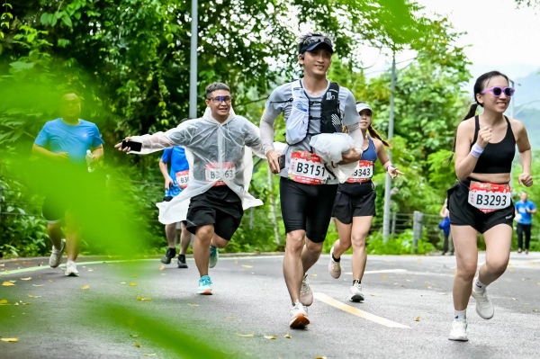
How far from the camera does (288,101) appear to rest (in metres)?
6.28

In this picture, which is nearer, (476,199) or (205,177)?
(476,199)

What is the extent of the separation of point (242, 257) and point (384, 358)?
444 inches

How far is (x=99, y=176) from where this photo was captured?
79 centimetres

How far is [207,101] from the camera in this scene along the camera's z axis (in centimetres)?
771

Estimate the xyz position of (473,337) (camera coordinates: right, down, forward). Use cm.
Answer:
(127, 99, 611)

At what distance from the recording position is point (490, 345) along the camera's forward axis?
5820 mm

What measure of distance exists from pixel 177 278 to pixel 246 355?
16.7ft

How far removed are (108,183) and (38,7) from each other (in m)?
0.18

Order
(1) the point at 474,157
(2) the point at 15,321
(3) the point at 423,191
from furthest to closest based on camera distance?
(3) the point at 423,191
(1) the point at 474,157
(2) the point at 15,321

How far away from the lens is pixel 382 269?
13.8 m

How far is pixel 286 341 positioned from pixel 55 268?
16.8 feet

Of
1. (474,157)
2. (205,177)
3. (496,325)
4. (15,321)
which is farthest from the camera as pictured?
(205,177)

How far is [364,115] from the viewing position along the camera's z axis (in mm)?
8758

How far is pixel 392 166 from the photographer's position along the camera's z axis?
28.4 ft

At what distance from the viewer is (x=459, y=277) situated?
5.75 meters

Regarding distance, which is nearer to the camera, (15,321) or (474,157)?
(15,321)

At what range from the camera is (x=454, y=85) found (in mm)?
1114

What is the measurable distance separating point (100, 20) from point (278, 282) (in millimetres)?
9157

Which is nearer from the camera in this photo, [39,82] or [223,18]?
[39,82]

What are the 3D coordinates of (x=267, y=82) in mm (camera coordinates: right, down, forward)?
(-3, -124, 1251)

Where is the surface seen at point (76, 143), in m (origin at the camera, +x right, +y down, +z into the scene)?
(-0.27, -0.05, 1.34)

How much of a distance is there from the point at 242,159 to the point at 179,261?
2954 mm
